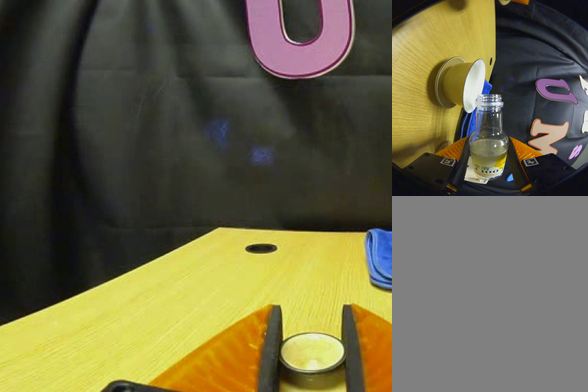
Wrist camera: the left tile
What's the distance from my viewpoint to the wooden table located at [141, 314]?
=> 34.4 cm
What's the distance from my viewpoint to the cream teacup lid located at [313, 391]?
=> 10.7 cm
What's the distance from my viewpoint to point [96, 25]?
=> 62.5 cm
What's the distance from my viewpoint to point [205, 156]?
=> 74.2 cm
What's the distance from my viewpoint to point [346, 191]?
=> 64.3 cm
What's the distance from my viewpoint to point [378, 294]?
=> 34.6 cm
